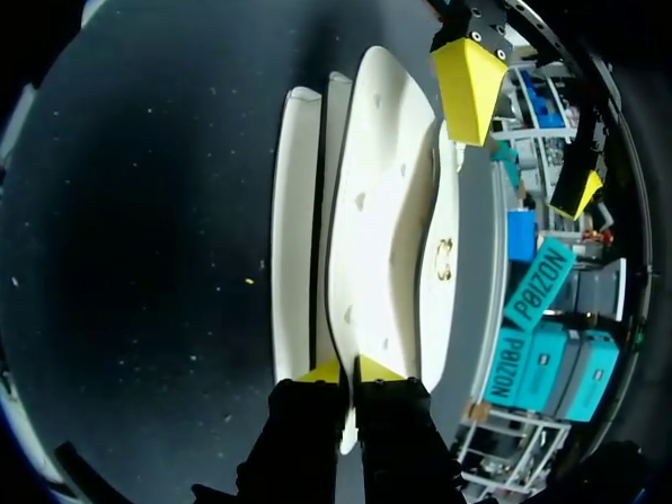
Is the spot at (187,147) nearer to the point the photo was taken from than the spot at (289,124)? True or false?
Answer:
True.
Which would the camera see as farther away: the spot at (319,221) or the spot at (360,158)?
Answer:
The spot at (319,221) is the farther one.
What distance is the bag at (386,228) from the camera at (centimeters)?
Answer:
Roughly 11.0 centimeters from the viewpoint.
